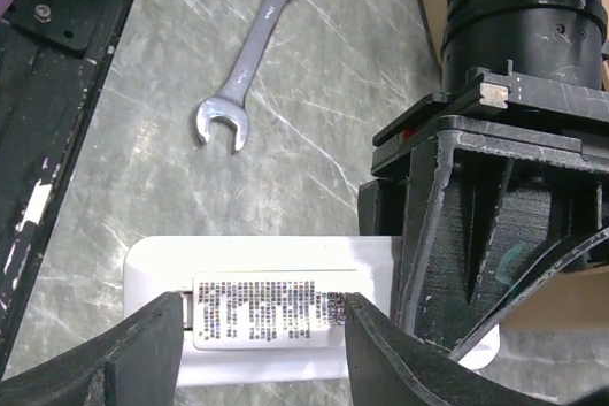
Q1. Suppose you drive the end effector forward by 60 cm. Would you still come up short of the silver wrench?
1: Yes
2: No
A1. 2: No

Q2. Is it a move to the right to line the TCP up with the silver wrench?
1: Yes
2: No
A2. 2: No

